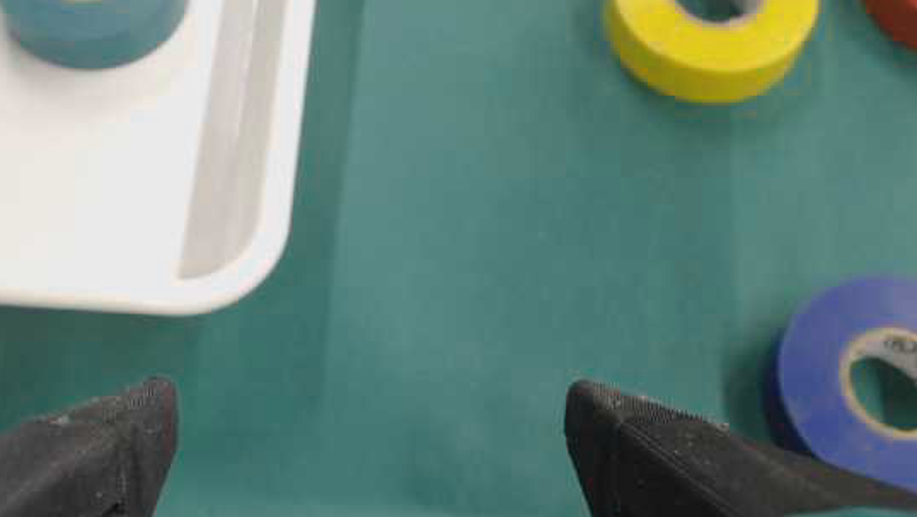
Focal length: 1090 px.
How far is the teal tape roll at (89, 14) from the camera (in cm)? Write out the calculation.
Physical size ≈ 6.3 cm
Edge pixels: (5, 13), (183, 13)
Apparent size = 183 - 5 = 178 px
Depth = focal length · physical size / apparent size = 1090 · 6.3 / 178 = 38.6 cm
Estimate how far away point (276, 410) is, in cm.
35.3
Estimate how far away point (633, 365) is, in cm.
35.7
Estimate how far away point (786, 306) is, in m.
0.364
